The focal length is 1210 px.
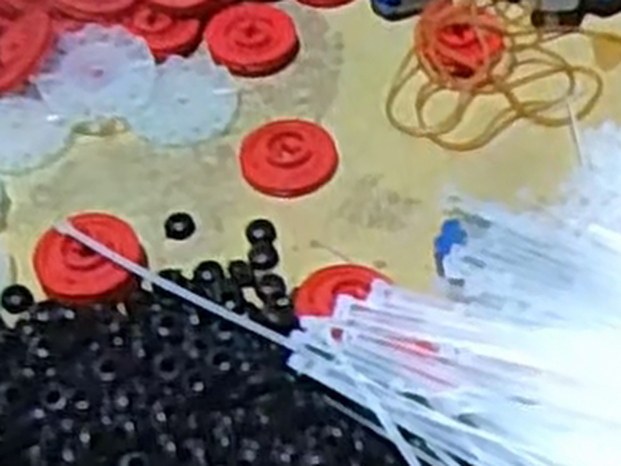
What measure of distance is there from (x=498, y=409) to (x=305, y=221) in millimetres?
103

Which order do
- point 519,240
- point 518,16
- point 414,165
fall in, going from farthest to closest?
1. point 518,16
2. point 414,165
3. point 519,240

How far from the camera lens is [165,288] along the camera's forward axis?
0.371 meters

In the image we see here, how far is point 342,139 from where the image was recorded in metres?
0.423

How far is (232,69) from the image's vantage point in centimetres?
44.6

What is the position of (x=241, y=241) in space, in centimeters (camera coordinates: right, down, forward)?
(-2.2, 0.3, 39.4)

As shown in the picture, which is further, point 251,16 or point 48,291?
point 251,16

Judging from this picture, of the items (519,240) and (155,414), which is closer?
(155,414)

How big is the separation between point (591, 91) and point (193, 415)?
19.3 centimetres

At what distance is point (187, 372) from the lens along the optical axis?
34.4 cm

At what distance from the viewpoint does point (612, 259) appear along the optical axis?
0.361m

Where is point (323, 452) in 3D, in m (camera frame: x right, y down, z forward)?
(0.003, 0.059, 0.324)

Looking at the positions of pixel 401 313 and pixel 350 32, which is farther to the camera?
pixel 350 32

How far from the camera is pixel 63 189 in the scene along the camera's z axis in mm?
417

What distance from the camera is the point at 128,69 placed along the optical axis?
0.434m

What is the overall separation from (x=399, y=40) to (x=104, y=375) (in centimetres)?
17.6

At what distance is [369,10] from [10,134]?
141mm

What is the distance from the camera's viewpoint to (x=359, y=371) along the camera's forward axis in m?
0.335

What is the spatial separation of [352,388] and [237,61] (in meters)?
0.160

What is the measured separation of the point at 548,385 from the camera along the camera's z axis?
0.334m

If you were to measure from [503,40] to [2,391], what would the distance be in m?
0.217

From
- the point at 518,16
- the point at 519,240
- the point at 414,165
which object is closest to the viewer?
the point at 519,240

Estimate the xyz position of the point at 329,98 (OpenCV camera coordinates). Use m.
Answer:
(0.007, -0.048, 0.437)
